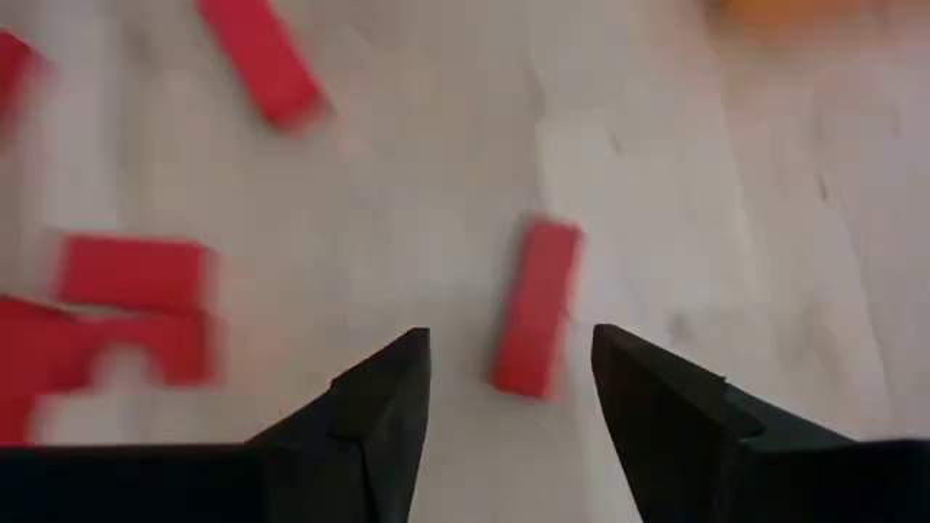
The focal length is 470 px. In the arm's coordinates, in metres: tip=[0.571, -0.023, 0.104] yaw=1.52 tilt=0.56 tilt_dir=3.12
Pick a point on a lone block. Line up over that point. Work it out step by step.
Lone block: pixel (534, 304)
Where the gripper would land: (497, 351)
Gap right in the picture ~ 0.016 m
Gap up in the picture ~ 0.019 m
Picture right, in the arm's axes = (cos(yaw), sin(yaw)) = (cos(1.52), sin(1.52)) = (0.051, 0.999)
Picture up, in the arm's axes = (-sin(yaw), cos(yaw)) = (-0.999, 0.051)
Move = gap right * picture right + gap up * picture up = 0.016 * (0.051, 0.999) + 0.019 * (-0.999, 0.051) = (-0.018, 0.017) m
New position = tip + move = (0.571, -0.023) + (-0.018, 0.017) = (0.553, -0.006) m
Distance to move = sqrt((-0.018)**2 + 0.017**2) = 0.025 m
Lined up before the move (within 0.02 m)? 0.025 >= 0.02, so no
